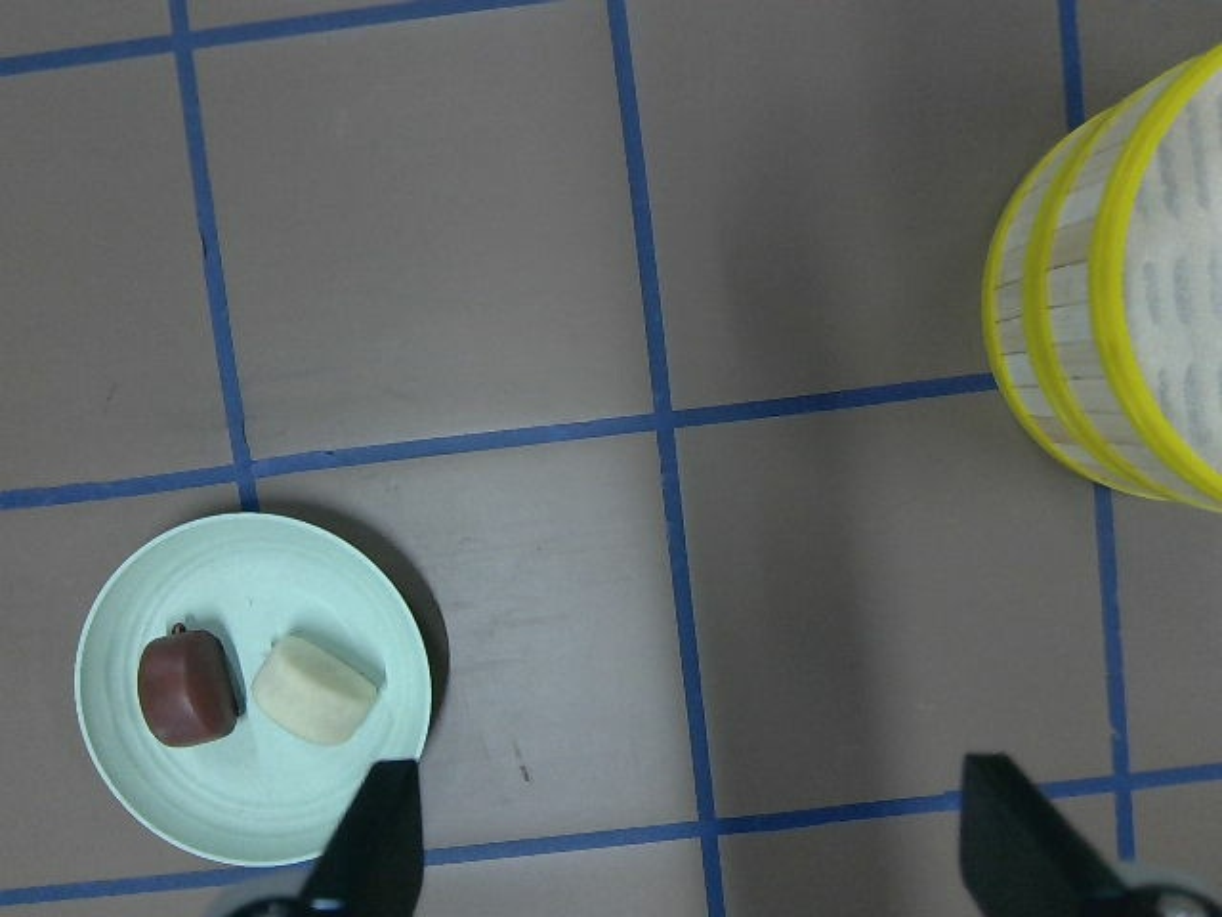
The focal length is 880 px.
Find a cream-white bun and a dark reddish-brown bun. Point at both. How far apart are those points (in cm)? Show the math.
Cream-white bun: pixel (319, 690), depth ≈ 47.4 cm
Dark reddish-brown bun: pixel (188, 690), depth ≈ 47.5 cm
Difference in the image plane ≈ 7.1 cm
Depth difference = 47.5 - 47.4 = 0.1 cm
Total distance = sqrt(difference in the image plane^2 + depth difference^2) = sqrt(7.1^2 + 0.1^2) = 7.1 cm
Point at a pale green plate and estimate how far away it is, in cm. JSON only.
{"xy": [193, 812], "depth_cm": 51.0}
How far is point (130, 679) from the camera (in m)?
0.511
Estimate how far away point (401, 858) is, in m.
0.134
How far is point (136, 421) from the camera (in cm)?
50.5
